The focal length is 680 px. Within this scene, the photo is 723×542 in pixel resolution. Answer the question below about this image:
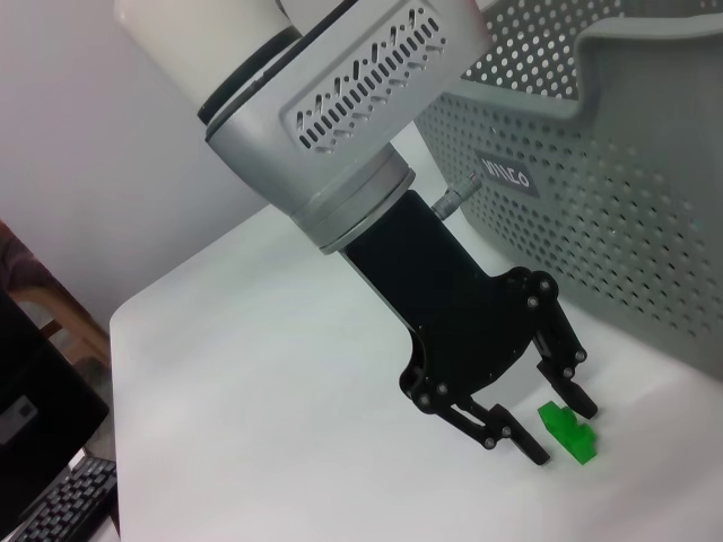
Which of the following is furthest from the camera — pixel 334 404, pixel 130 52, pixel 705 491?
pixel 130 52

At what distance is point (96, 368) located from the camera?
2410 mm

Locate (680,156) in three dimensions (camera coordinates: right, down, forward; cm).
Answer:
(10.9, -4.2, 24.1)

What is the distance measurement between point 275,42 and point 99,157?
58.9 centimetres

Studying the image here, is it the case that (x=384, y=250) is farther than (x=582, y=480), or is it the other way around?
(x=582, y=480)

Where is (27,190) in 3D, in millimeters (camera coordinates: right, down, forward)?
(-374, -94, 761)

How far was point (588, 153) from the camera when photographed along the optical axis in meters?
0.29

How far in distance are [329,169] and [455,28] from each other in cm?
6.6

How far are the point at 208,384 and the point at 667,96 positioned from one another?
16.78 inches

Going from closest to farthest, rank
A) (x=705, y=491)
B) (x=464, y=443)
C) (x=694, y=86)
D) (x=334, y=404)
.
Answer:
(x=694, y=86), (x=705, y=491), (x=464, y=443), (x=334, y=404)

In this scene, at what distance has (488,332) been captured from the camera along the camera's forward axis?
0.956 ft

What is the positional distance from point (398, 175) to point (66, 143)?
1.987ft

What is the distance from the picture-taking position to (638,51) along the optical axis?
22.2cm

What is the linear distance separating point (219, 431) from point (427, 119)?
0.871 ft

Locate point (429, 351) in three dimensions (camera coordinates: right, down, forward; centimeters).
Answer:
(2.6, 3.2, 29.0)

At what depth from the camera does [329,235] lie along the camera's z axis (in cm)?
26.4

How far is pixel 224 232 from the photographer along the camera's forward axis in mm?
854

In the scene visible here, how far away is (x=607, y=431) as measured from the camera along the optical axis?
1.113 ft

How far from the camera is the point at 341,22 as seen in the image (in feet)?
0.76

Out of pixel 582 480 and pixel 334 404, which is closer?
pixel 582 480

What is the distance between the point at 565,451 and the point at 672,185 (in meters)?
0.15

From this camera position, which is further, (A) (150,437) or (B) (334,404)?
(A) (150,437)

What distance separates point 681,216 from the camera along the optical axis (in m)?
0.26
